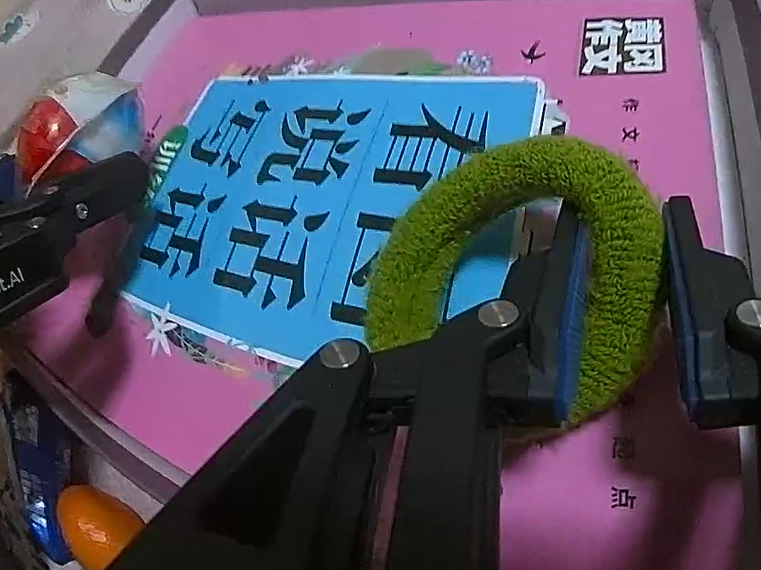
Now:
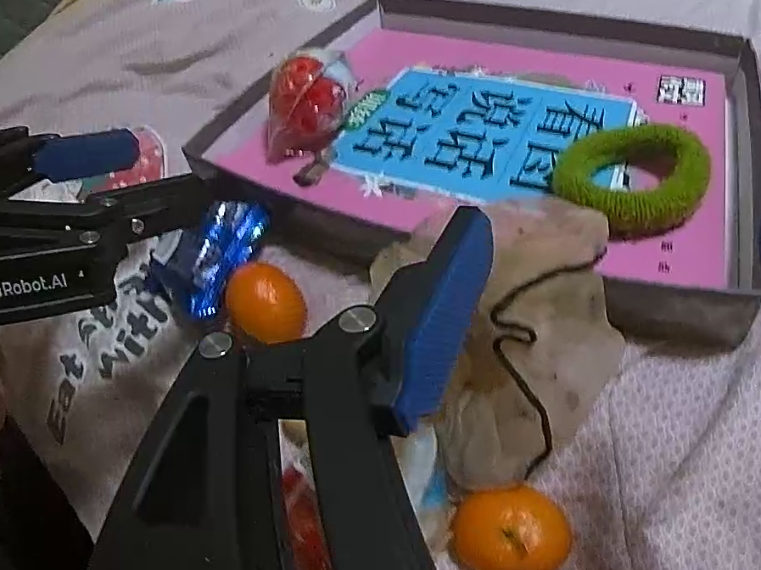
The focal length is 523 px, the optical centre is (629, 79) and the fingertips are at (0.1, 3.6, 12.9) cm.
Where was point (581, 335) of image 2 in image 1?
out of view
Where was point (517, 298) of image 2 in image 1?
out of view
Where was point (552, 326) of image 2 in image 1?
out of view
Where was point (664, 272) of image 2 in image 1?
[625, 508]
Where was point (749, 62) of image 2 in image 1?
out of view
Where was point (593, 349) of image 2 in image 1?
out of view
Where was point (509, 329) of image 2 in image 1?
out of view
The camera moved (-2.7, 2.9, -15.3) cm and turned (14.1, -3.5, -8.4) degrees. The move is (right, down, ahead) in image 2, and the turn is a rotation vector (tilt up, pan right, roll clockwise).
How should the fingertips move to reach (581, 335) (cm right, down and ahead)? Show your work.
Match in image 1: out of view, so can't triangulate
Depth ≈ 13.9 cm
Right of the camera ≈ -1.4 cm
Down from the camera ≈ 7.5 cm
From the fingertips = (right, down, depth) - fingertips = (-1.4, 7.5, 13.9) - (0.1, 3.6, 12.9) = (-1.5, 3.9, 1.0) cm
If I closed now, would that point be between the fingertips? no
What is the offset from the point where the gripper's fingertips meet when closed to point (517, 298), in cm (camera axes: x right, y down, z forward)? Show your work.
Match in image 1: out of view, so can't triangulate
Depth ≈ 13.1 cm
Right of the camera ≈ -3.1 cm
Down from the camera ≈ 6.0 cm
From the fingertips = (right, down, depth) - fingertips = (-3.1, 6.0, 13.1) - (0.1, 3.6, 12.9) = (-3.2, 2.4, 0.2) cm
If I closed now, would that point be between the fingertips? no
